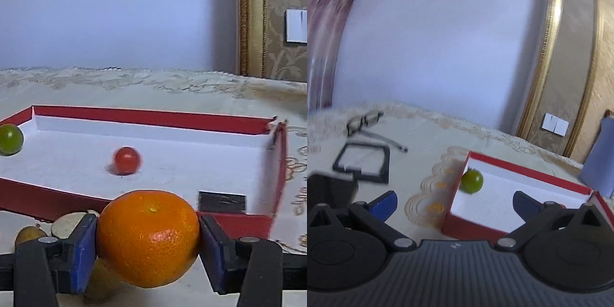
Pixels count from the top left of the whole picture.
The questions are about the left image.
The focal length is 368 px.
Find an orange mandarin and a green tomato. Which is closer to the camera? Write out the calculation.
Orange mandarin: pixel (149, 238), depth ~ 12.0 cm
Green tomato: pixel (9, 140), depth ~ 39.8 cm
Comparison: 12.0 < 39.8
Answer: orange mandarin
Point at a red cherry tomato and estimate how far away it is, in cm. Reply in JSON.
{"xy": [126, 160], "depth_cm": 34.9}
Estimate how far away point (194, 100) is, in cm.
59.7
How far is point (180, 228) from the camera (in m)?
0.123
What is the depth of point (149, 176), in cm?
35.1
